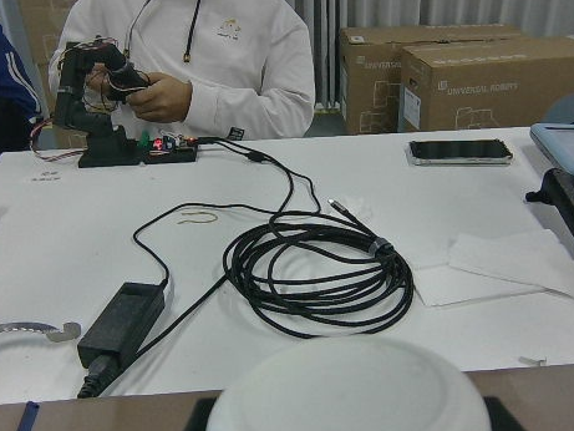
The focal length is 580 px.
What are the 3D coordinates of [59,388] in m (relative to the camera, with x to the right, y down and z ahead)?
(-0.214, 0.162, 0.550)

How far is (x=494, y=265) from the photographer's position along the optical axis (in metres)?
0.690

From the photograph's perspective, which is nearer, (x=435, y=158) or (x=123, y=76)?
(x=435, y=158)

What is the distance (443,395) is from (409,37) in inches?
114.31

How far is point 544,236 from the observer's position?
29.18 inches

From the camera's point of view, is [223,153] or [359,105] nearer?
[223,153]

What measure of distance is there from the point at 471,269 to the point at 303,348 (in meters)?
0.579

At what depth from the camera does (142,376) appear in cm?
56.0

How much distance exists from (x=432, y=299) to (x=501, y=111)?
82.10 inches

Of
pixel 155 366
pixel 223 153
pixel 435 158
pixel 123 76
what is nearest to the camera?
pixel 155 366

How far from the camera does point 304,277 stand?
2.242ft

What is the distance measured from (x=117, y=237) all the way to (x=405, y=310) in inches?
15.64

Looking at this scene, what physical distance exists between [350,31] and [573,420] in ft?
9.146

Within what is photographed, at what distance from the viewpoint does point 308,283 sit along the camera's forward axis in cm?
65.7

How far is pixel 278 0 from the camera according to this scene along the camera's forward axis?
1.341 m

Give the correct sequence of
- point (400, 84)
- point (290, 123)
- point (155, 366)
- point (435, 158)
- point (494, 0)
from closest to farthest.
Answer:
point (155, 366) → point (435, 158) → point (290, 123) → point (400, 84) → point (494, 0)

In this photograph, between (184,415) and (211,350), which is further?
(211,350)

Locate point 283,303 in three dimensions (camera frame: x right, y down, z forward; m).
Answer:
(-0.004, 0.096, 0.631)

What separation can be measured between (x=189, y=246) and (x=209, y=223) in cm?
6.2

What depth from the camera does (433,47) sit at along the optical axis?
103.25 inches

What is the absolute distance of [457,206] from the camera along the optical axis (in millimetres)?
822

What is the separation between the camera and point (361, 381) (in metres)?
0.133

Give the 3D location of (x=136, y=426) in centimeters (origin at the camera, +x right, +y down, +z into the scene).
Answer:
(-10.6, 14.9, 41.1)
